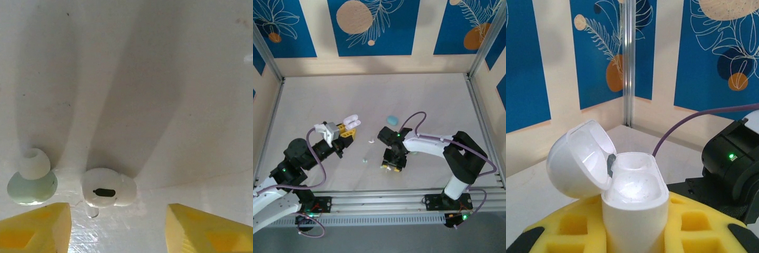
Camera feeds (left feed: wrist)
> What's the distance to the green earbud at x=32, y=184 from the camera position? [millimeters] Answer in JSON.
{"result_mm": 96}
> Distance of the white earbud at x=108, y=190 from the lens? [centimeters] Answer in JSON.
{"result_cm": 9.2}
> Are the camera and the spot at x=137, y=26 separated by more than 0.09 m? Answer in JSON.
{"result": false}
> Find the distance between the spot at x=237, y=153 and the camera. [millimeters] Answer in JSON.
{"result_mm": 86}
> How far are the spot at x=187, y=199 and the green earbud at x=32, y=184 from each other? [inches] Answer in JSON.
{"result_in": 2.5}
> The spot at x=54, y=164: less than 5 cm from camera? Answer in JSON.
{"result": false}
